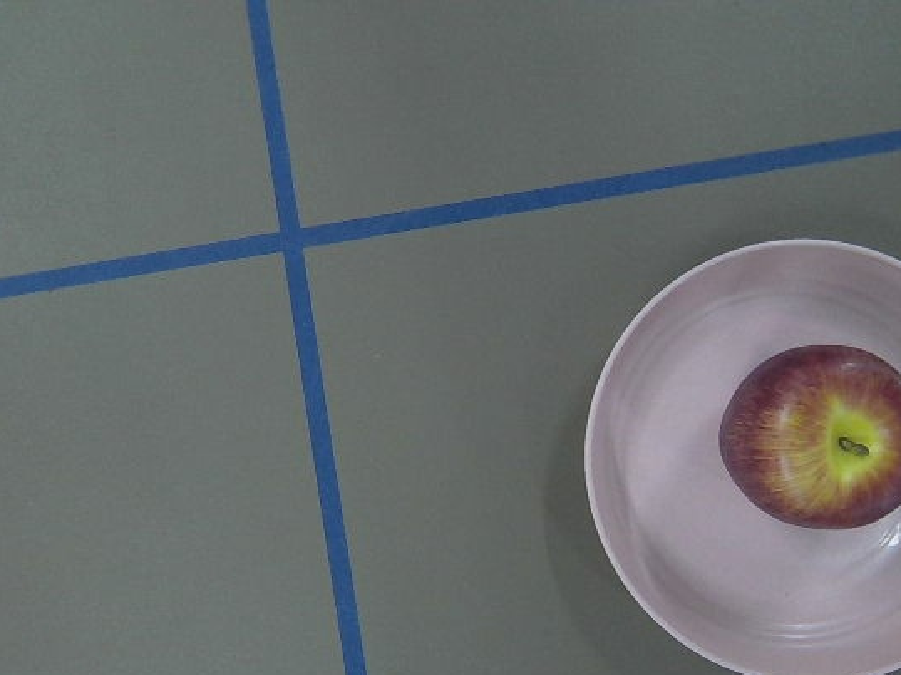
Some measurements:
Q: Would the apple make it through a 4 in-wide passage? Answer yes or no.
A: Yes.
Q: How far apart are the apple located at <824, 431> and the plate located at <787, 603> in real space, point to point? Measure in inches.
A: 4.1 in.
